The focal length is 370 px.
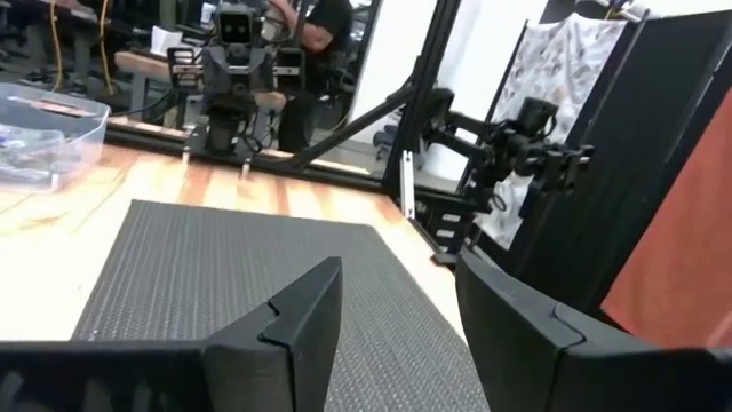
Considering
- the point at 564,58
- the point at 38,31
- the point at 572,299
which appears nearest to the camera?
the point at 572,299

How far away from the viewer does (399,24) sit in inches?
124.93

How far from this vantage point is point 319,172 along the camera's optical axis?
79.9cm

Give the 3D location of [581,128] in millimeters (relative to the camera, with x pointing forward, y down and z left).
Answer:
(2169, -479, -1256)

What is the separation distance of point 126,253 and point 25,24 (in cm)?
370.5

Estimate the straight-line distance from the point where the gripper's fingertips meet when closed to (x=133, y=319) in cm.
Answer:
29.5

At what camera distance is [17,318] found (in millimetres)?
276

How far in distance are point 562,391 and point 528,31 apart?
3.239 m

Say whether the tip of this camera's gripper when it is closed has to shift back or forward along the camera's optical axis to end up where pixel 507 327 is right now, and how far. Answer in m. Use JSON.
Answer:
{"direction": "back", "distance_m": 0.034}

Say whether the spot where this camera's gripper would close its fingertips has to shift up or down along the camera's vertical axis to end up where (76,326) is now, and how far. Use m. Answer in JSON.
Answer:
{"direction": "down", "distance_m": 0.072}

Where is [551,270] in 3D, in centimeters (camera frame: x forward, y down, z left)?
(224.1, 36.9, -111.3)

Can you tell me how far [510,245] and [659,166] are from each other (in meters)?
1.042

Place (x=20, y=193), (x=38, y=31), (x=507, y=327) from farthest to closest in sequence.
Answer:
1. (x=38, y=31)
2. (x=20, y=193)
3. (x=507, y=327)

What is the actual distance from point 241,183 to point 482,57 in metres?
3.049

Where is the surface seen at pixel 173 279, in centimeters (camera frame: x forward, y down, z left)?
(36.8, 7.0, 19.5)

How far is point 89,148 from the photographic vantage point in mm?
536

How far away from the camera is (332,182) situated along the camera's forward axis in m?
0.789

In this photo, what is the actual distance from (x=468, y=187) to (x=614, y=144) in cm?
150.9

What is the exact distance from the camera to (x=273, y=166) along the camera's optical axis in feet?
2.420

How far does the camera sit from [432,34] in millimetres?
717

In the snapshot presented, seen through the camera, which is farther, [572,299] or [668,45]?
[572,299]

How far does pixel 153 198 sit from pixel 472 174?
2.289 ft

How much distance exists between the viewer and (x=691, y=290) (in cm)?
157.8

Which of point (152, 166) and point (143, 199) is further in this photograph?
point (152, 166)

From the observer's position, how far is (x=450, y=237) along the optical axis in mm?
919

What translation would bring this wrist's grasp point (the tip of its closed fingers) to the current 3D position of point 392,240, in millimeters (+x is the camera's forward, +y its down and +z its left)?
(503, 32, -30)

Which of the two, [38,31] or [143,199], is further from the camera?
[38,31]
